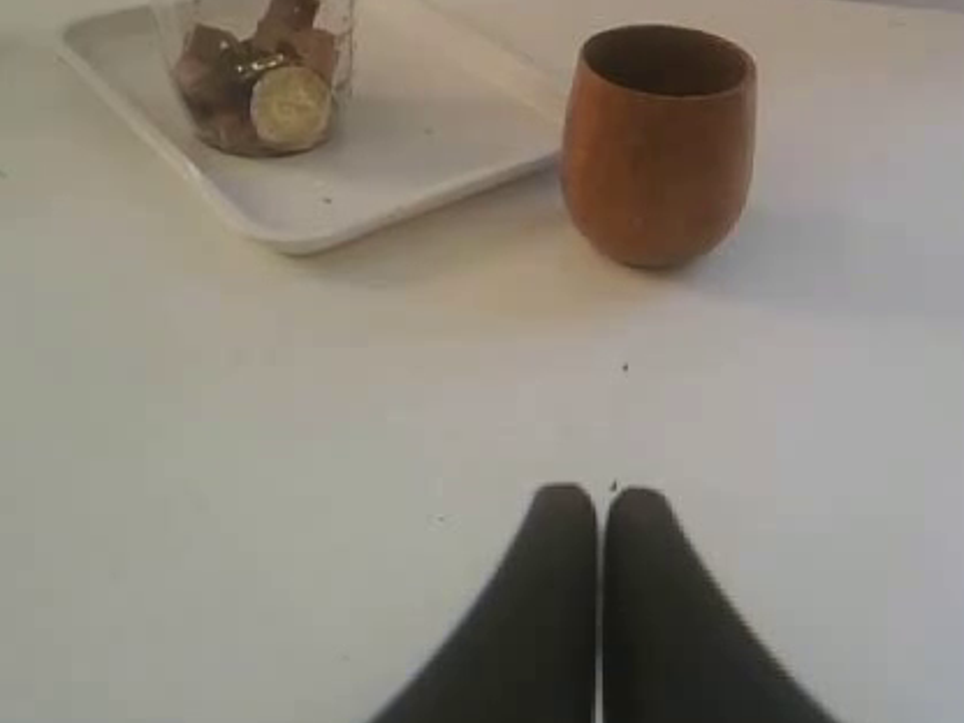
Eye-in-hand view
**how far away is the wooden cup from the camera in this shot**
0.395 m

**What depth would a depth sensor at the camera report for the white tray?**
0.538 m

**How far would I have to move to get from the wooden cup seen at (x=661, y=121) to the white tray seen at (x=448, y=117) in a straight line?**
0.171 m

**Teleop here, how wide is the wooden cup so I can set the jaws?**
0.070 m

